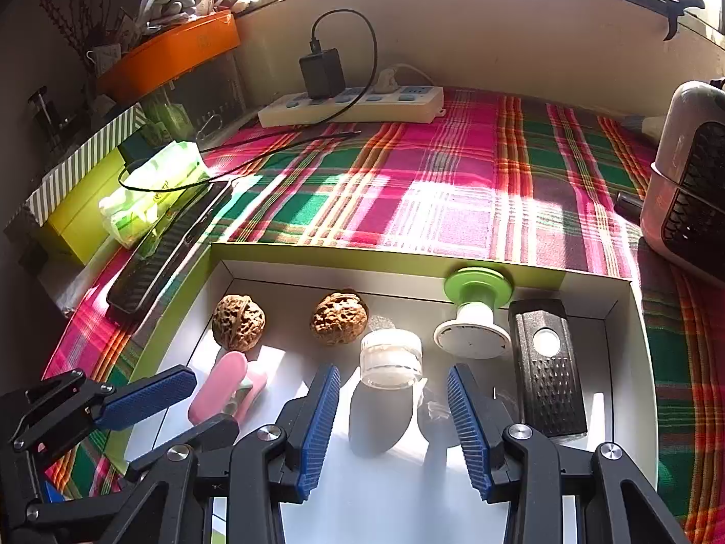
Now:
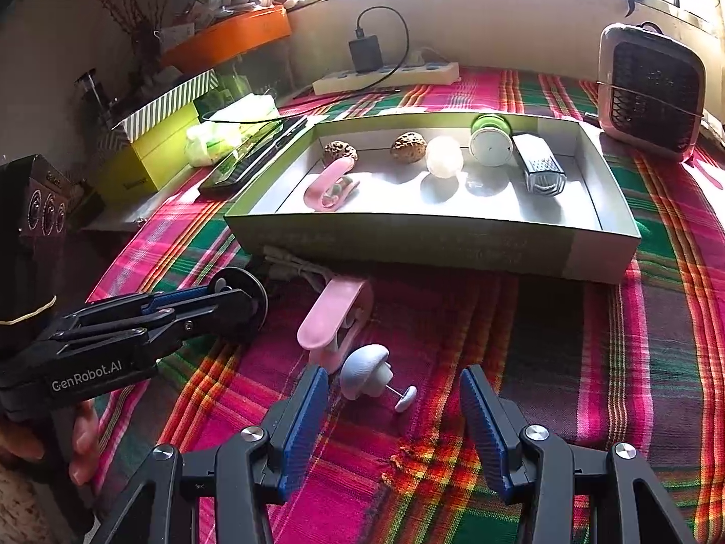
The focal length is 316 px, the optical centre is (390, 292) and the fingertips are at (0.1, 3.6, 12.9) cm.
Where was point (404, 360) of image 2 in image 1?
out of view
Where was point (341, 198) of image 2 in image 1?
[239, 415]
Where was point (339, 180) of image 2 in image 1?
[233, 394]
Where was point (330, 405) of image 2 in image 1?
out of view
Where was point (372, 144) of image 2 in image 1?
[295, 279]
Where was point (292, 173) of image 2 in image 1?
[184, 335]
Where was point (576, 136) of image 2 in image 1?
[617, 299]
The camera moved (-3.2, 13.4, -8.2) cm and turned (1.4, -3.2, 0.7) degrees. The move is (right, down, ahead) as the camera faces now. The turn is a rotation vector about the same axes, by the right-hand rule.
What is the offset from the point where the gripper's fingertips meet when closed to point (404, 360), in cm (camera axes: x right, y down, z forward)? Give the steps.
Match in image 1: out of view, so can't triangulate
Depth: about 14.2 cm
Right of the camera = (x - centre x) * depth / focal length = (404 - 390) * 14.2 / 316 = 0.6 cm
Down from the camera = (y - centre y) * depth / focal length = (360 - 292) * 14.2 / 316 = 3.1 cm
From the fingertips = (right, down, depth) - fingertips = (0.6, 3.1, 14.2) - (0.1, 3.6, 12.9) = (0.5, -0.5, 1.3) cm
Would closing now pinch that exact spot? maybe
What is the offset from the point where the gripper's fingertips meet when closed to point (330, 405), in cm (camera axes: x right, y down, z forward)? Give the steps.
Match in image 1: out of view, so can't triangulate
Depth: about 13.4 cm
Right of the camera: about -2.7 cm
Down from the camera: about 5.0 cm
From the fingertips = (right, down, depth) - fingertips = (-2.7, 5.0, 13.4) - (0.1, 3.6, 12.9) = (-2.8, 1.4, 0.5) cm
Would closing now pinch that exact spot? maybe
